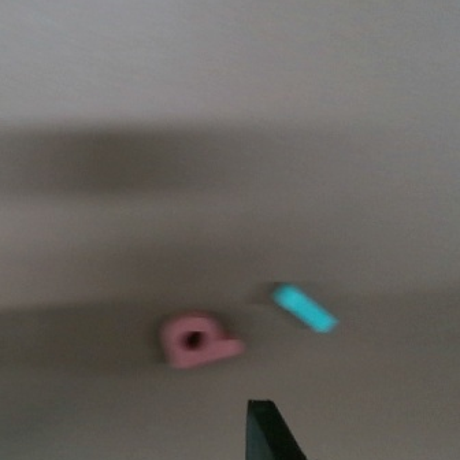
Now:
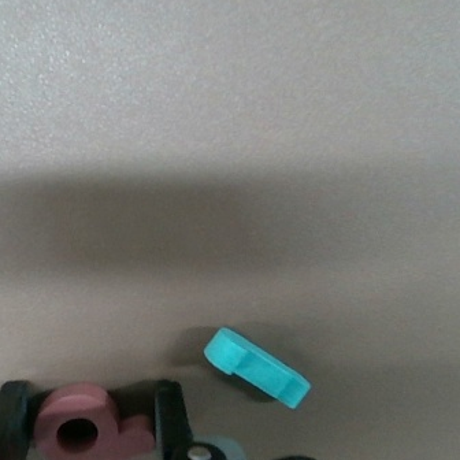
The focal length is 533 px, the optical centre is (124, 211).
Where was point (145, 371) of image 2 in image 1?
[233, 306]
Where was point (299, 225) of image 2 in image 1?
[338, 224]
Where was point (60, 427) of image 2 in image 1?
[183, 336]
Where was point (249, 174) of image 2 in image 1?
[313, 191]
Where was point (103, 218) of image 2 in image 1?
[222, 211]
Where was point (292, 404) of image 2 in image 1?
[326, 330]
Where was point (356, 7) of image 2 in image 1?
[392, 96]
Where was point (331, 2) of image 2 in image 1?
[378, 91]
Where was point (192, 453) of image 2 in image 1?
on the gripper
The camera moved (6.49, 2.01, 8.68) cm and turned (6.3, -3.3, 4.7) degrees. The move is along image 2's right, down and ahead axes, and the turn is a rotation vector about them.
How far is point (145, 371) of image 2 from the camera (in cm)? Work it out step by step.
Same point in image 1: (233, 306)
Lens distortion: small
Corrected for the turn = (233, 306) rotated by (-6.3, 3.3, -4.7) degrees = (279, 359)
Disparity in x = 279 - 145 = 134 px
Pixels from centre = 279 - 124 = 155 px
Depth = (focal length × move right - pixels from centre × move ahead) / disparity = (533 × 6.49 - 155 × 8.68) / 134 = (3459.17 - 1345.4) / 134 = 2113.77 / 134 = 15.8 cm
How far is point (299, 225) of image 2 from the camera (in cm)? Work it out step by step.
Same point in image 1: (338, 224)
Lens distortion: small
Corrected for the turn = (338, 224) rotated by (-6.3, 3.3, -4.7) degrees = (379, 265)
Disparity in x = 379 - 299 = 80 px
Pixels from centre = 379 - 124 = 255 px
Depth = (focal length × move right - pixels from centre × move ahead) / disparity = (533 × 6.49 - 255 × 8.68) / 80 = (3459.17 - 2213.4) / 80 = 1245.77 / 80 = 15.6 cm
